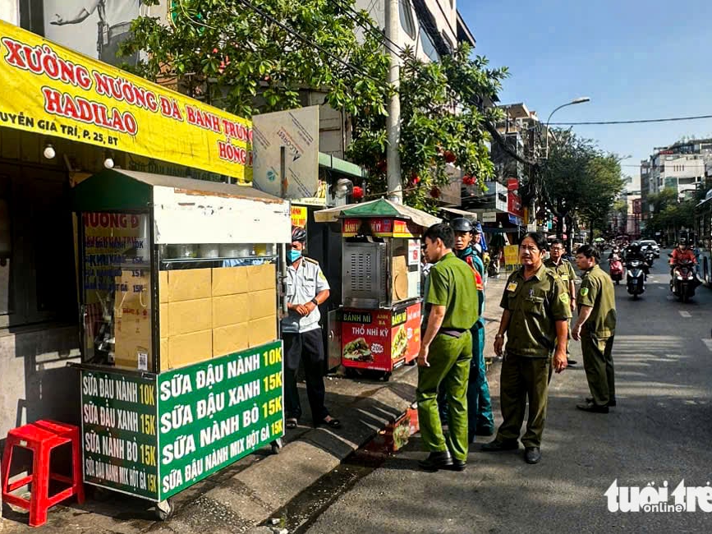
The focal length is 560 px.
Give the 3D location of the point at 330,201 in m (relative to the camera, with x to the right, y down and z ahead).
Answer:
(-0.46, -1.18, 10.06)

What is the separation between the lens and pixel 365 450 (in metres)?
5.03

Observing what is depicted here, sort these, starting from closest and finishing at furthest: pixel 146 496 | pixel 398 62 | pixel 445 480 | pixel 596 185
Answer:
1. pixel 146 496
2. pixel 445 480
3. pixel 398 62
4. pixel 596 185

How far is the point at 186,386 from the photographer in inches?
146

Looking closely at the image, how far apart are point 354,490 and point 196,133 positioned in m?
3.13

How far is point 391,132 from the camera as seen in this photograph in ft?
28.9

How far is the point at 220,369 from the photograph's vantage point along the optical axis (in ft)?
13.2

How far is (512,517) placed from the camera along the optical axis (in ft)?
11.9

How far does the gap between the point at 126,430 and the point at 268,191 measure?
286 centimetres

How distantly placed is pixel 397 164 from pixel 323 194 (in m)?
1.31

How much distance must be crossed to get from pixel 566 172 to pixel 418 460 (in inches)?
1496

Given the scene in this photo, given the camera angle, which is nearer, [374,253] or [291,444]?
[291,444]

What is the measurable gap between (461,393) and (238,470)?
1855 mm

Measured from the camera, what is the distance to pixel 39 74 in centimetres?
324

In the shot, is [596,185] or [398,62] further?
[596,185]

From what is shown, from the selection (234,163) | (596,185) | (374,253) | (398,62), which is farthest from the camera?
(596,185)

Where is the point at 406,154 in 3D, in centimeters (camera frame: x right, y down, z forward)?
(79, -179, 885)

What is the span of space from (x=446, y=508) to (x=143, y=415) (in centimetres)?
210

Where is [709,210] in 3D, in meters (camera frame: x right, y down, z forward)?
(10.97, -1.74, 17.49)

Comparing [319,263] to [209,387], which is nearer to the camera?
[209,387]

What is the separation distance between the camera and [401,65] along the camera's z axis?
10.3 meters

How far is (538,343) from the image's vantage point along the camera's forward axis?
4562mm

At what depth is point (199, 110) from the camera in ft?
15.4
